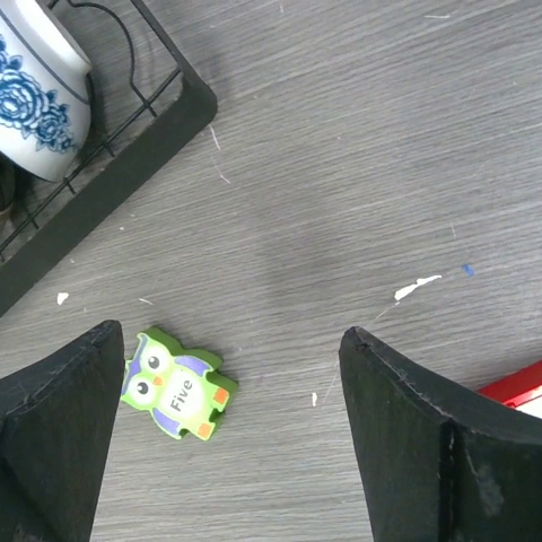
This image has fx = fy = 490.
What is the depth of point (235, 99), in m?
0.295
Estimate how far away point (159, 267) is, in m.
0.318
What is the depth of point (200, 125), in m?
0.273
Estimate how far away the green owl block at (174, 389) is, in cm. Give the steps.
Physical size ≈ 5.4 cm
Edges: (159, 424), (193, 348)
Size in the image = sqrt((193 - 159)^2 + (424 - 348)^2) = 83 px
Depth = focal length * physical size / size in the image = 490 * 5.4 / 83 = 31.9 cm
